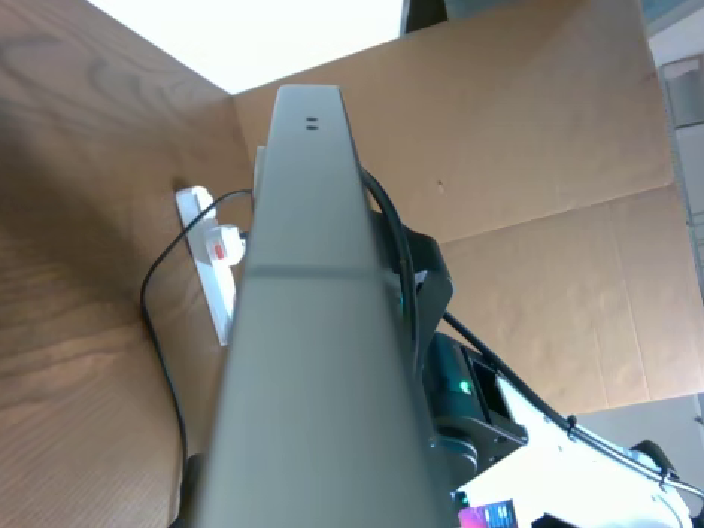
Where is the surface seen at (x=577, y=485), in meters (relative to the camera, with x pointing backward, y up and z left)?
(-0.312, -0.137, -0.139)

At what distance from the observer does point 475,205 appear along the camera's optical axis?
999mm

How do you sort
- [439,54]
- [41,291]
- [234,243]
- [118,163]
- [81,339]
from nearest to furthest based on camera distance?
[41,291] < [81,339] < [118,163] < [234,243] < [439,54]

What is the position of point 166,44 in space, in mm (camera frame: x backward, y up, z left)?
(-676, 318, 269)

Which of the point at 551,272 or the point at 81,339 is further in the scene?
the point at 551,272

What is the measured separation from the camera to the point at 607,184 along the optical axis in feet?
3.182

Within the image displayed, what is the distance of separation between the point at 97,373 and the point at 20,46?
0.270m

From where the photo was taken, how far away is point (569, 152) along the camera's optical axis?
0.968 metres

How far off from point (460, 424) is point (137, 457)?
278 mm

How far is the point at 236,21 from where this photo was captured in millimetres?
688

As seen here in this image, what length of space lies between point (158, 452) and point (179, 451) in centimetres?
4.1

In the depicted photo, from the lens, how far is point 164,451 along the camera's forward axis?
0.431m

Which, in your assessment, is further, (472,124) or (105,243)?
(472,124)

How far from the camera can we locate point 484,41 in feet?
3.144

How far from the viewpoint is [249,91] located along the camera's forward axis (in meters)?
1.019

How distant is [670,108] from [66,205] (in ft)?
12.134

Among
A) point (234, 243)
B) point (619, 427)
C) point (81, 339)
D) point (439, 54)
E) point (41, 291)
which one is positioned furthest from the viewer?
point (619, 427)

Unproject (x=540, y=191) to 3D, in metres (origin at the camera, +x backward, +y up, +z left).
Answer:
(-0.984, 0.142, -0.366)

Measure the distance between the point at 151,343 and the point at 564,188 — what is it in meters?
0.832

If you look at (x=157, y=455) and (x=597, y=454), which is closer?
(x=597, y=454)

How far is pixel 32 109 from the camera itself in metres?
0.360

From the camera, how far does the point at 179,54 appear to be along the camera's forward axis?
72.7 centimetres

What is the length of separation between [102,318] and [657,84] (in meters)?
1.016
